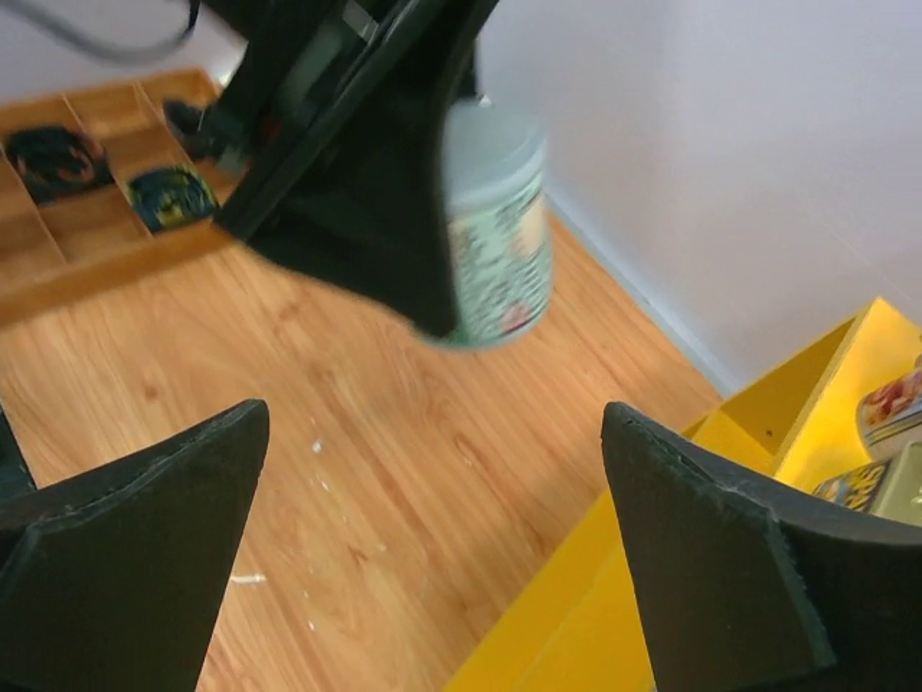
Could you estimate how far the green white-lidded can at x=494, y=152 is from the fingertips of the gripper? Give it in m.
0.087 m
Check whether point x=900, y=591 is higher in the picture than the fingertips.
no
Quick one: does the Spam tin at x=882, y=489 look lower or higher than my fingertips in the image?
lower
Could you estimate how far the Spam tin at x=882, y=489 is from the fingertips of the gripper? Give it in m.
0.192 m
